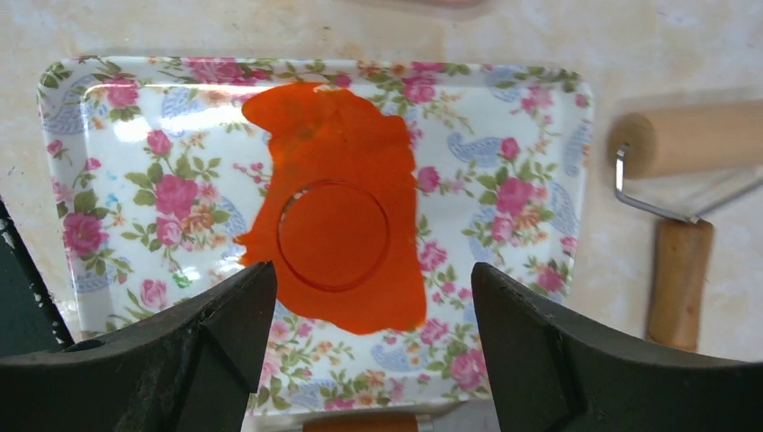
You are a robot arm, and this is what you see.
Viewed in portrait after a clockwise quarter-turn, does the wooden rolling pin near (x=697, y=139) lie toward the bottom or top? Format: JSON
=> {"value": "bottom"}
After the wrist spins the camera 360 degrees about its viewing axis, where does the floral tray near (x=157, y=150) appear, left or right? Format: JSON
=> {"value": "left"}
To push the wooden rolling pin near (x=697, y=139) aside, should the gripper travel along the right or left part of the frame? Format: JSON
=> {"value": "right"}
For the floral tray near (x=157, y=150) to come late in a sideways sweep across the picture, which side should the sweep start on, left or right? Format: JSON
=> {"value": "right"}
